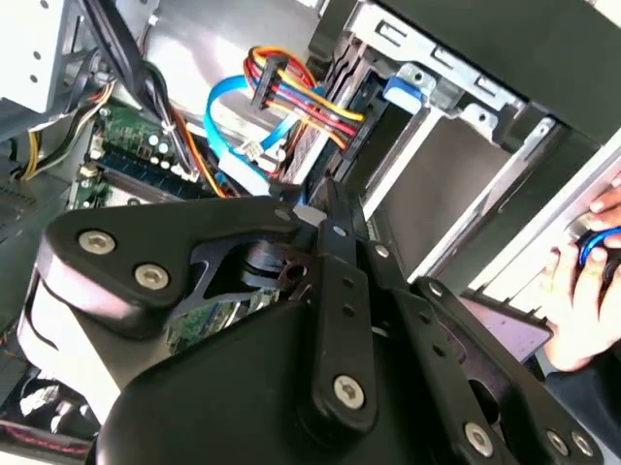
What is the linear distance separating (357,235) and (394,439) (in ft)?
0.23

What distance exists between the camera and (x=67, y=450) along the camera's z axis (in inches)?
11.91

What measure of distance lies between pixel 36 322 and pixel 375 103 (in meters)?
0.15

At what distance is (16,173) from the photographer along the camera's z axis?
1.055 feet

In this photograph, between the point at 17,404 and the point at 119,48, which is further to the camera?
the point at 17,404

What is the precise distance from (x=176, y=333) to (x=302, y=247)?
14.78 inches

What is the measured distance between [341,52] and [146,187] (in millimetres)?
187

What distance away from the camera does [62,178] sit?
34.8cm

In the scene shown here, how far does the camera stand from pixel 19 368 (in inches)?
13.02

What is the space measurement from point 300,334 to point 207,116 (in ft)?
0.38

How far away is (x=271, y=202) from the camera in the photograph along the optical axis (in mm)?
117

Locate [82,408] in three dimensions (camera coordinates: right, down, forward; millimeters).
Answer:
(-194, 153, 326)

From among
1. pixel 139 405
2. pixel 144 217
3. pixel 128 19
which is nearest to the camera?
pixel 139 405

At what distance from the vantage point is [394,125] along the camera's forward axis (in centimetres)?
17.8

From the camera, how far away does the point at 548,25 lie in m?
0.14

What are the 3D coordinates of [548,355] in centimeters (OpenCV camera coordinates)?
(31.5, 16.4, 50.0)

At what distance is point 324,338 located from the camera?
7.3cm

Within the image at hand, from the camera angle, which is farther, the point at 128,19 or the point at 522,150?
the point at 128,19

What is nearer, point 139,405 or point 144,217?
point 139,405

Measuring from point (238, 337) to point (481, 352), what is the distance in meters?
0.07

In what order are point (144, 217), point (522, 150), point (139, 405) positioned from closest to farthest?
point (139, 405) → point (144, 217) → point (522, 150)

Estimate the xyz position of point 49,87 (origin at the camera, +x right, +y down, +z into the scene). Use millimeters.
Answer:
(-109, -60, 158)

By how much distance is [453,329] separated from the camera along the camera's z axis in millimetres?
107
